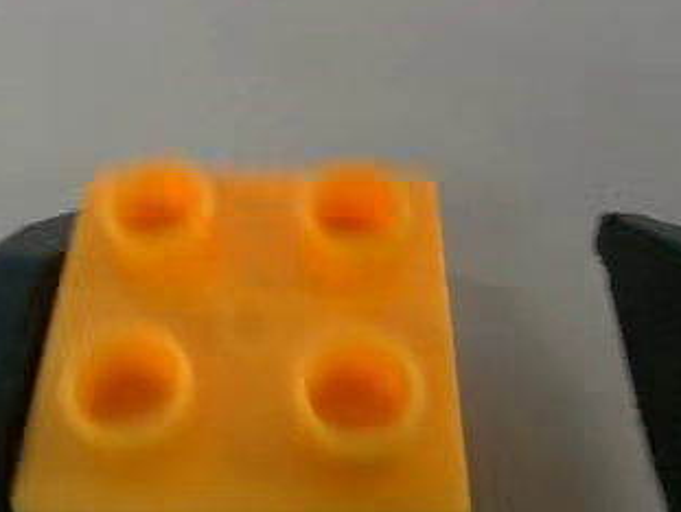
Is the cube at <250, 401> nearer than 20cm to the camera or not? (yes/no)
Yes
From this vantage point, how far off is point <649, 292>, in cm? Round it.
I'd say 9cm.
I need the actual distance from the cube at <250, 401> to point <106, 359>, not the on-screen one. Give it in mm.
12mm
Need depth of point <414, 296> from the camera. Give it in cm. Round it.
Roughly 8cm.
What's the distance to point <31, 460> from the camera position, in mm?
It's 64mm away.
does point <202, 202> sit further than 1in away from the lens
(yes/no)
Yes
